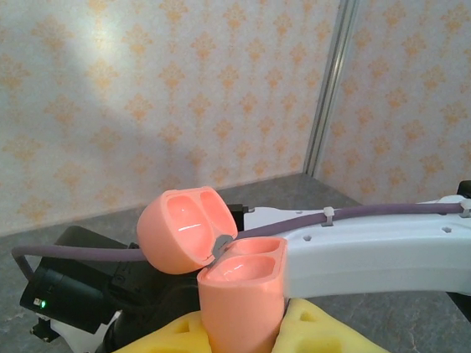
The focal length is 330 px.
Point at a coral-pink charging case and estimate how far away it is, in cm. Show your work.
Pixel: (194, 234)
Endpoints: (163, 193), (206, 265)
Size in the image = √((206 - 163)² + (265 - 193)²) = 84 px
Physical size ≈ 2.1 cm
Distance from the camera = focal length × physical size / size in the image = 330 × 2.1 / 84 = 8.2 cm
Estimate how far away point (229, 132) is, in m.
0.84
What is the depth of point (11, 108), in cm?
54.2
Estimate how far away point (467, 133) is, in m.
0.72
